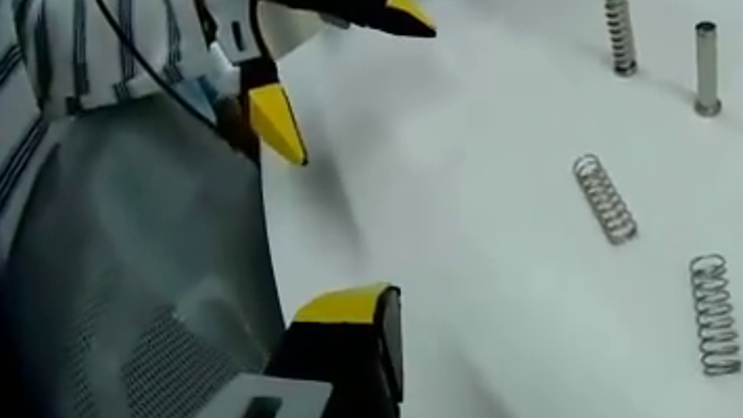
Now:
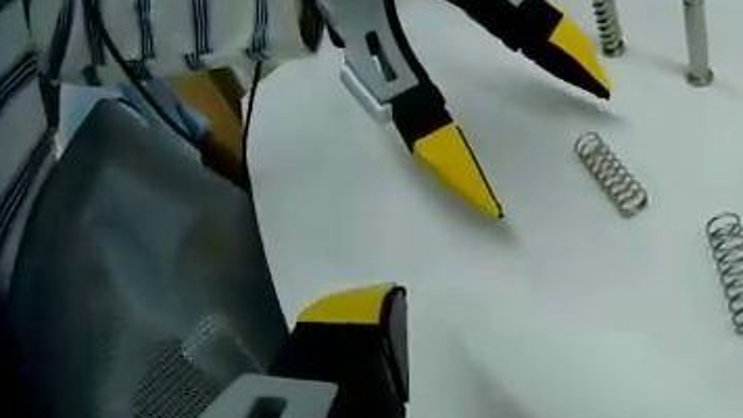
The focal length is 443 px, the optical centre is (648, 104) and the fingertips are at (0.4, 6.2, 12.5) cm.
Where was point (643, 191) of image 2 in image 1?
[633, 221]
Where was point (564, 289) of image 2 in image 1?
[549, 308]
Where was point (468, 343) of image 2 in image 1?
[463, 343]
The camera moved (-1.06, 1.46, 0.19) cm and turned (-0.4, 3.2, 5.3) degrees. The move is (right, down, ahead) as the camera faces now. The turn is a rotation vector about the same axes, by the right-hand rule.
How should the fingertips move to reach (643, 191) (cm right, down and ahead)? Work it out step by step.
Same point in image 1: (633, 221)
Lens distortion: small
Without the rotation = (633, 221) rotated by (0.4, -3.2, -5.3) degrees = (619, 220)
Disparity in y = 220 − 191 = 29 px
Pixels from centre = 220 − 104 = 116 px
Depth = (focal length × move down − pixels from centre × move ahead) ÷ disparity = (443 × 1.46 − 116 × 0.19) ÷ 29 = (646.78 − 22.04) ÷ 29 = 624.74 ÷ 29 = 21.5 cm
Right of the camera = (x − centre x) × depth ÷ focal length = (643 − 648) × 21.5 ÷ 443 = -0.2 cm
Down from the camera = (y − centre y) × depth ÷ focal length = (191 − 104) × 21.5 ÷ 443 = 4.2 cm
Offset = (right, down, depth) − fingertips = (-0.2, 4.2, 21.5) − (0.4, 6.2, 12.5) = (-0.6, -2.0, 9.0) cm
If I closed now, would that point be between the fingertips? no
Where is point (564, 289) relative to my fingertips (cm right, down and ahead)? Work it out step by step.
Same point in image 1: (549, 308)
Lens distortion: too large to triangulate
Depth by eye ≈ 17.9 cm
Right of the camera ≈ -3.6 cm
Down from the camera ≈ 8.0 cm
Offset = (right, down, depth) − fingertips = (-3.6, 8.0, 17.9) − (0.4, 6.2, 12.5) = (-4.0, 1.8, 5.4) cm
If I closed now, would that point be between the fingertips? no
